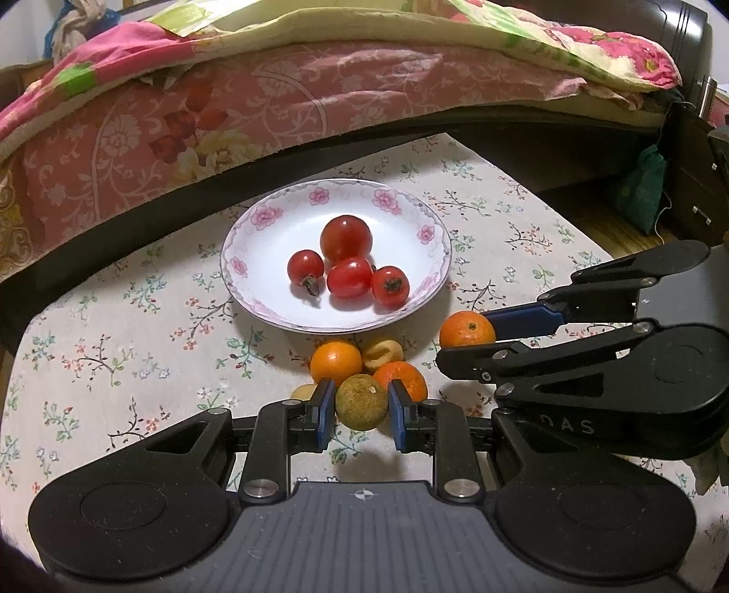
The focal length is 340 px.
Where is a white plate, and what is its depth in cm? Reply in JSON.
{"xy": [411, 239], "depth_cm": 29.6}
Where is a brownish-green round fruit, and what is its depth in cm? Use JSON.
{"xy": [360, 400], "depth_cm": 14.5}
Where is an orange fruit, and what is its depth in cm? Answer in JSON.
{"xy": [467, 328], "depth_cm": 17.9}
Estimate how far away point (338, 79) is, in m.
0.300
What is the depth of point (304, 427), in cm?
10.7
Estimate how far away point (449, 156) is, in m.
0.404
